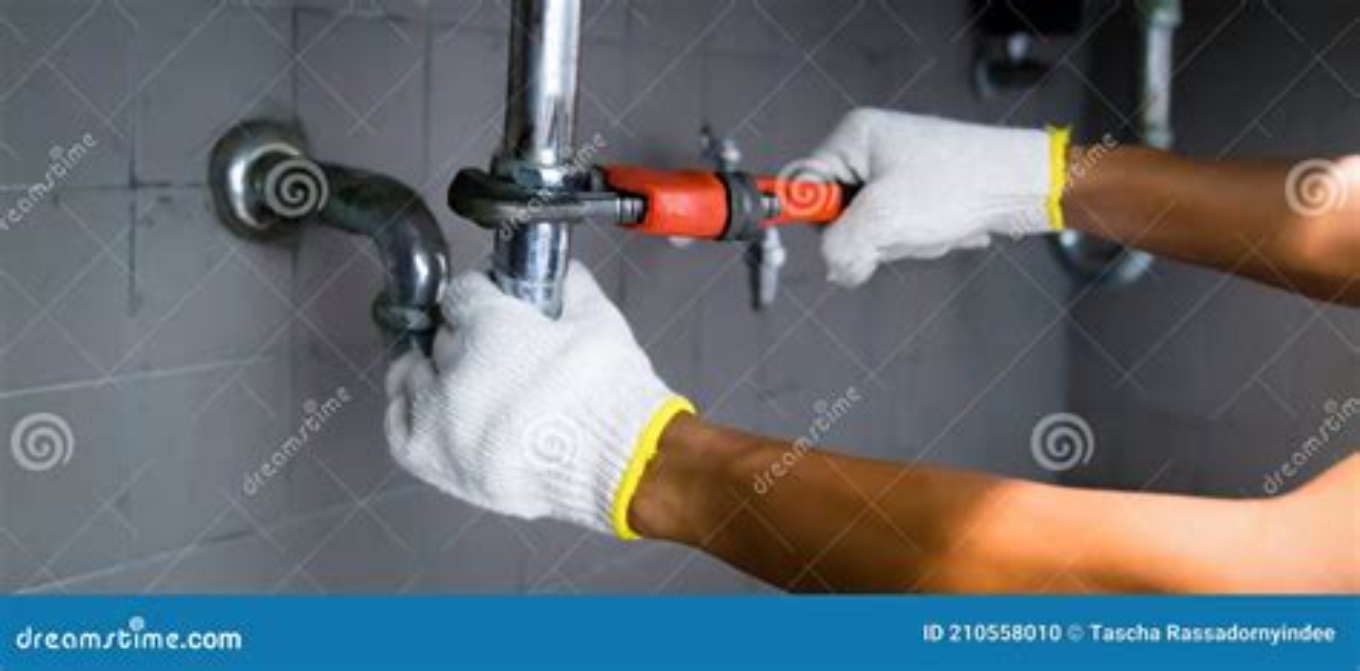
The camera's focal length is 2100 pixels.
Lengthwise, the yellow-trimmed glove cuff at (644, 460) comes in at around 3.0 inches.
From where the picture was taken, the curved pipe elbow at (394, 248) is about 45.3 inches away.
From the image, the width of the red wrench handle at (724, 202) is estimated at 1.4 inches.
